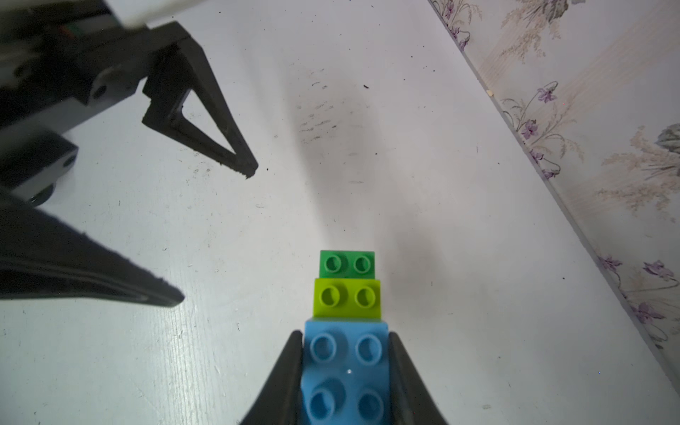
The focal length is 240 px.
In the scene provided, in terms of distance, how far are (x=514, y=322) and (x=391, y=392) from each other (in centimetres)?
23.3

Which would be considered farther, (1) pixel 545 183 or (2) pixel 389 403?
(1) pixel 545 183

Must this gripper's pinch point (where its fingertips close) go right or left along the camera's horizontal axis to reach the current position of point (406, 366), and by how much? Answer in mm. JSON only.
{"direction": "right", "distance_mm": 16}

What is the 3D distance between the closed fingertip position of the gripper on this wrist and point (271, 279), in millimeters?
165

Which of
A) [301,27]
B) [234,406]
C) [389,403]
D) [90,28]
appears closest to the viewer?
[389,403]

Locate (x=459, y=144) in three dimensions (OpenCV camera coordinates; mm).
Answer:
(139, -74, 285)

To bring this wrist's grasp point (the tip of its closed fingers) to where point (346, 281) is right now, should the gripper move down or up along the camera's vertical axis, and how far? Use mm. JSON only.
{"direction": "up", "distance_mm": 26}

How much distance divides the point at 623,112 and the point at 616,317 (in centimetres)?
19.5

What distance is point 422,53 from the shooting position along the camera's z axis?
1.057 feet

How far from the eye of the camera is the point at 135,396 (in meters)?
0.215

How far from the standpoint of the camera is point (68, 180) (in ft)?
0.890

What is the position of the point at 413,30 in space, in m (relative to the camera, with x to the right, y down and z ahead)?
(0.099, -0.234, 0.333)

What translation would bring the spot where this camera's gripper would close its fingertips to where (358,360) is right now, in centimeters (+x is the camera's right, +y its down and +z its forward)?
(0.4, -1.0, -2.5)

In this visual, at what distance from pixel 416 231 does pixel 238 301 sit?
194 mm

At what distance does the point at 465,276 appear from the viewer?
24.4 cm

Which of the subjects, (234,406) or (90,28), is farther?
(234,406)

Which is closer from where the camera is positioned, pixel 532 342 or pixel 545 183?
pixel 532 342

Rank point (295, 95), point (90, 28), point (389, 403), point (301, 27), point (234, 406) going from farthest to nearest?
point (301, 27) → point (295, 95) → point (234, 406) → point (90, 28) → point (389, 403)

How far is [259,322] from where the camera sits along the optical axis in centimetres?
23.2

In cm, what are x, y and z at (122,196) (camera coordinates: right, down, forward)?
(-24.7, -1.6, 26.6)

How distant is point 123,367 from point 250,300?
125 millimetres

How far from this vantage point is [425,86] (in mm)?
308

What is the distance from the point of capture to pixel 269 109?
297 mm

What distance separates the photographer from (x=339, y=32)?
0.331m

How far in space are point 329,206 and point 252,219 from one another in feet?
0.278

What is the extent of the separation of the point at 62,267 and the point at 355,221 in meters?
0.211

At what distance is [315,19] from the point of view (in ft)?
1.105
